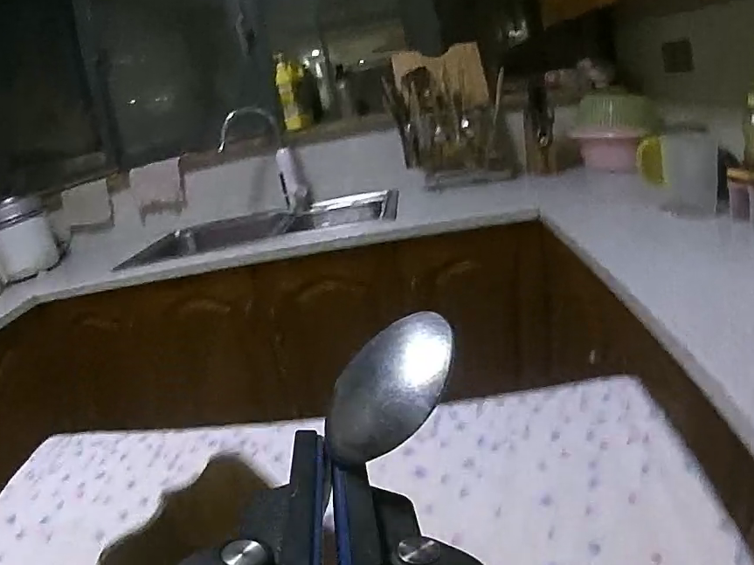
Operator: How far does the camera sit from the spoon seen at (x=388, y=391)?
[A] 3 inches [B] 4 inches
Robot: B
